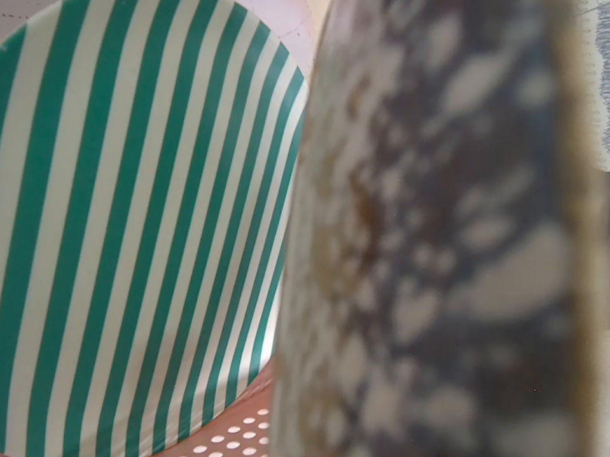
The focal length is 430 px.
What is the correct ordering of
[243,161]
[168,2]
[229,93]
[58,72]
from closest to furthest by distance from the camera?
1. [58,72]
2. [168,2]
3. [229,93]
4. [243,161]

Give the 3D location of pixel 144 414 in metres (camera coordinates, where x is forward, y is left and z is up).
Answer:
(0.251, 0.097, -0.106)

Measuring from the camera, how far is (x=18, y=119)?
0.166m

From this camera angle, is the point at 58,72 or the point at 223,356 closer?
the point at 58,72

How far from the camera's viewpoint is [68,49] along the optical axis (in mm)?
175

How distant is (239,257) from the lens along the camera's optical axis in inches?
11.08

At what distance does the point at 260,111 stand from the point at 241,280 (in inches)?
4.03

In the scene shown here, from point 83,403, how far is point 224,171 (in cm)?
13.9

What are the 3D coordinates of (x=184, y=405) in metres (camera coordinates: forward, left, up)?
(0.276, 0.080, -0.111)

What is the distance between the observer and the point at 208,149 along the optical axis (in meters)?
0.240

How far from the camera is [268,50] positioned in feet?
0.831

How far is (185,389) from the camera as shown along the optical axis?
0.900 feet

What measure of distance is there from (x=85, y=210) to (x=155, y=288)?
0.189 ft

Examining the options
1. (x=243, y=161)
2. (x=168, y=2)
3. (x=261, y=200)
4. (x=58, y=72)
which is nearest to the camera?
(x=58, y=72)

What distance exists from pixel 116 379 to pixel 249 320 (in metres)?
0.102

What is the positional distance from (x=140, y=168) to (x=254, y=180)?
0.257 feet

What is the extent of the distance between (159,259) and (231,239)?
0.169ft

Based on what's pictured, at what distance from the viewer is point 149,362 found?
24.4 cm

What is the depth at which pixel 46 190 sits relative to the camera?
0.589 ft

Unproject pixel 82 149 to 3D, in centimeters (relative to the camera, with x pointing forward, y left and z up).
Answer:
(18.8, 9.4, 3.0)

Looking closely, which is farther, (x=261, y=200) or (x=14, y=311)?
(x=261, y=200)

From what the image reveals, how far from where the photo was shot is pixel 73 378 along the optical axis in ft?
0.682

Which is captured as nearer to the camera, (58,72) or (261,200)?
(58,72)
